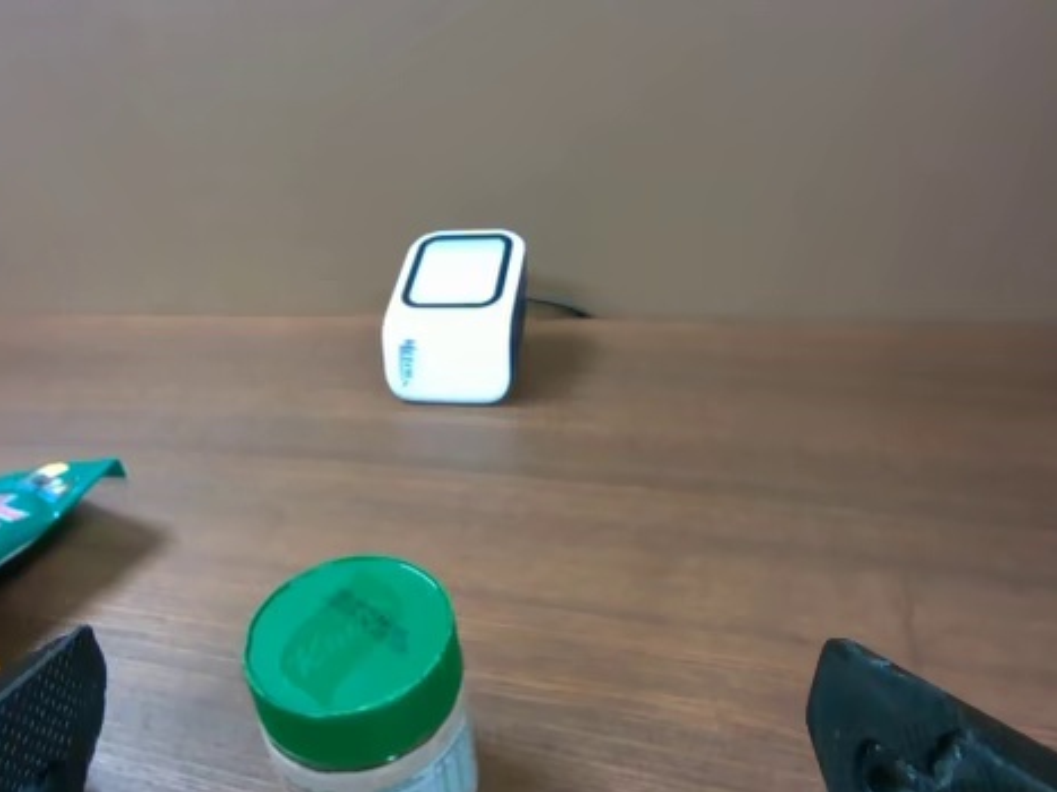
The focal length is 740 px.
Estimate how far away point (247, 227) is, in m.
0.68
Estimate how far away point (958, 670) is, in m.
0.29
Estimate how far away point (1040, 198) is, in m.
0.50
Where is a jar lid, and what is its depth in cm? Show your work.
Pixel: (351, 659)
Edge pixels: (250, 689), (456, 638)
Size in pixels = √((456 - 250)² + (689 - 638)²) = 212 px
Real size ≈ 6.1 cm
Depth = focal length × real size / size in pixels = 740 × 6.1 / 212 = 21.3 cm
